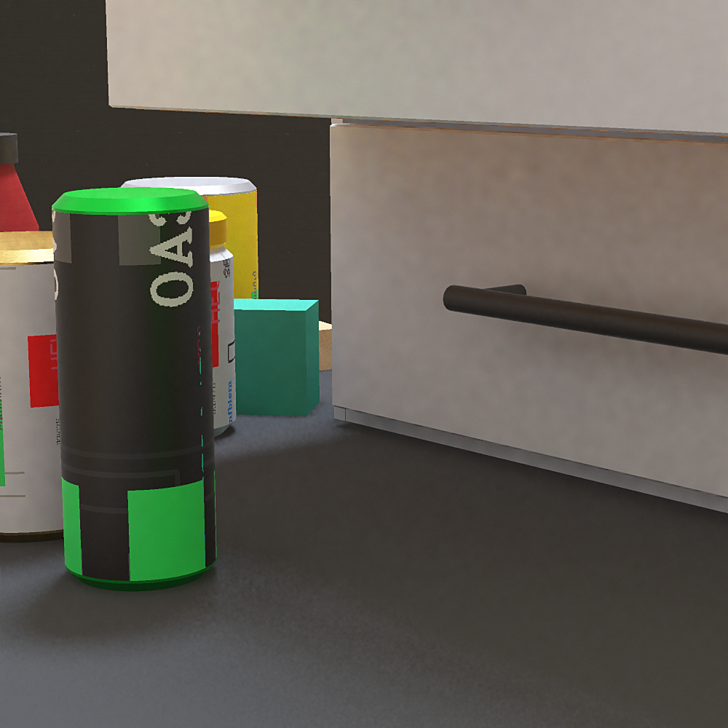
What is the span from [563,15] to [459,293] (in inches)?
7.80

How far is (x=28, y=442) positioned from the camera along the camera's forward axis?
0.67m

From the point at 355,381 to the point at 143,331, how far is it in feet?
0.89

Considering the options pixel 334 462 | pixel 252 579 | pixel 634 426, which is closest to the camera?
pixel 252 579

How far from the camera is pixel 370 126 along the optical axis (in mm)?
828

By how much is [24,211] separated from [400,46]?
26.8 cm

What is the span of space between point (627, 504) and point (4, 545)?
0.807 ft

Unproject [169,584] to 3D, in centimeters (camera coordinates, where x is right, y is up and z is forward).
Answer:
(-6.6, -7.5, 61.6)

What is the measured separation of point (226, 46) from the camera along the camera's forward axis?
0.70 metres

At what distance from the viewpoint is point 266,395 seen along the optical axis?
898mm

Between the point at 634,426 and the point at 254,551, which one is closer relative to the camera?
the point at 254,551

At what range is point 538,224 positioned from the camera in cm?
75.3

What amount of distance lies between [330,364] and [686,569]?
41.2 centimetres

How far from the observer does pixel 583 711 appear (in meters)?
0.50

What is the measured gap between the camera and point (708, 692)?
1.697ft

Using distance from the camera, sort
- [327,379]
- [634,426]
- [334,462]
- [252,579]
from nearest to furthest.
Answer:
[252,579] < [634,426] < [334,462] < [327,379]

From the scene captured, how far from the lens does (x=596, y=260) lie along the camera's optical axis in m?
0.73

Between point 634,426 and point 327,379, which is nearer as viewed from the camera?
point 634,426

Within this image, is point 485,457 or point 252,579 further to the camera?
point 485,457

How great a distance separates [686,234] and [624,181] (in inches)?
1.45

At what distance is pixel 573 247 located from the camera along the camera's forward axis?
74.0cm

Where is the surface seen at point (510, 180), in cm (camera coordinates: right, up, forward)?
(6.2, 7.8, 76.3)

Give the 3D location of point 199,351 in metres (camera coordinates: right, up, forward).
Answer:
(-0.056, 0.004, 0.610)
